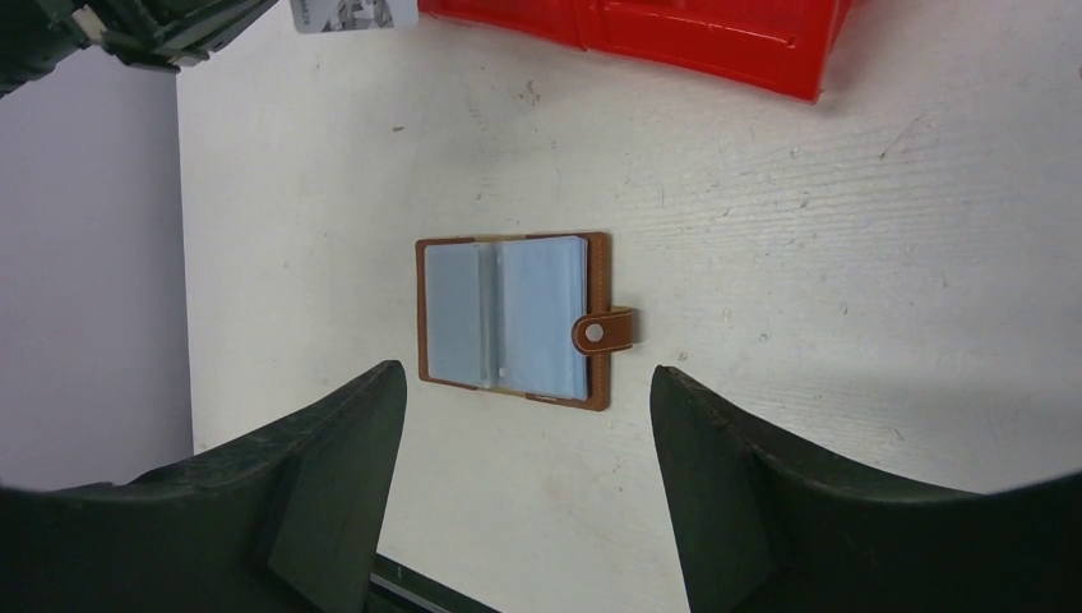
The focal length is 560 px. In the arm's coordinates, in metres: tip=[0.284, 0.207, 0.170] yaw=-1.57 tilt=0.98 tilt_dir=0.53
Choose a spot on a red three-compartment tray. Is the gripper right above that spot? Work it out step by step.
Red three-compartment tray: at (753, 41)
Going straight down, the gripper lands at: (725, 324)
Offset right in the picture ≈ 0.023 m
Offset up in the picture ≈ 0.122 m
Picture right, in the arm's axes = (cos(yaw), sin(yaw)) = (cos(-1.57), sin(-1.57)) = (0.001, -1.000)
Picture up, in the arm's axes = (-sin(yaw), cos(yaw)) = (1.000, 0.001)
Move = offset right * picture right + offset up * picture up = 0.023 * (0.001, -1.000) + 0.122 * (1.000, 0.001) = (0.122, -0.023) m
New position = tip + move = (0.284, 0.207) + (0.122, -0.023) = (0.406, 0.184) m
Length of the move = sqrt(0.122^2 + (-0.023)^2) = 0.124 m
Lined up (within 0.02 m)? 0.124 >= 0.02, so no
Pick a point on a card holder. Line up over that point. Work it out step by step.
Card holder: at (523, 328)
Going straight down, the gripper lands at: (725, 324)
Offset right in the picture ≈ -0.122 m
Offset up in the picture ≈ -0.010 m
Picture right, in the arm's axes = (cos(yaw), sin(yaw)) = (cos(-1.57), sin(-1.57)) = (0.001, -1.000)
Picture up, in the arm's axes = (-sin(yaw), cos(yaw)) = (1.000, 0.001)
Move = offset right * picture right + offset up * picture up = -0.122 * (0.001, -1.000) + (-0.010) * (1.000, 0.001) = (-0.010, 0.122) m
New position = tip + move = (0.284, 0.207) + (-0.010, 0.122) = (0.274, 0.329) m
Length of the move = sqrt((-0.010)^2 + 0.122^2) = 0.122 m
Lined up to begin with (within 0.02 m)? 0.122 >= 0.02, so no
